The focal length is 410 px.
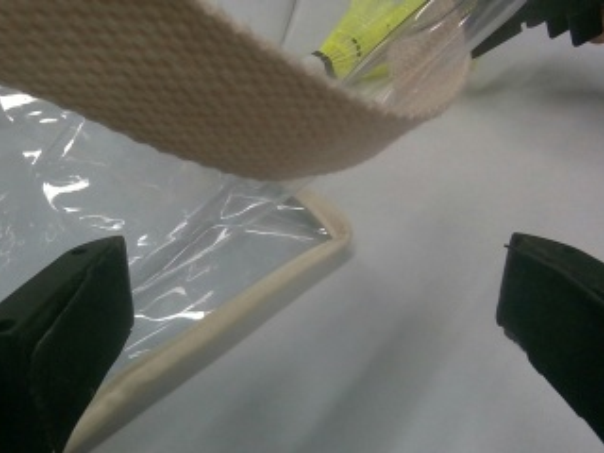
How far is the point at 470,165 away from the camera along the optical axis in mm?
255

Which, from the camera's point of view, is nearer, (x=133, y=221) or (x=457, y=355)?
(x=457, y=355)

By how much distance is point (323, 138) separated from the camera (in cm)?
6.7

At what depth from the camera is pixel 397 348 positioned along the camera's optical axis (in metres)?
0.163

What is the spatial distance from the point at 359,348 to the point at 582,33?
0.289 metres

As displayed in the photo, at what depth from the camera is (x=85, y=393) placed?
0.071 meters

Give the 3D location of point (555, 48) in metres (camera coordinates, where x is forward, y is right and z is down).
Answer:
(0.398, 0.237, -0.167)

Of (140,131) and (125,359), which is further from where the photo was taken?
(125,359)

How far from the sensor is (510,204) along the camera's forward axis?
9.13 inches

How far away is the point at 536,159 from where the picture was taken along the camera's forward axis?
0.266 metres

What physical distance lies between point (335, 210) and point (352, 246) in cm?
2.0

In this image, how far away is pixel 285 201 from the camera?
0.203 metres

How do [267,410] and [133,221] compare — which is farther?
[133,221]

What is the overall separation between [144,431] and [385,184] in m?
0.169

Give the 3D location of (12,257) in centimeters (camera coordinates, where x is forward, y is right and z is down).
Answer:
(17.1, -12.8, 1.4)

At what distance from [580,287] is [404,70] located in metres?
0.068

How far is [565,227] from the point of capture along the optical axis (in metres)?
0.223

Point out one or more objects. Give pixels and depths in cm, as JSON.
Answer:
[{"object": "cream webbing strap", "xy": [157, 93], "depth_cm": 5.5}]
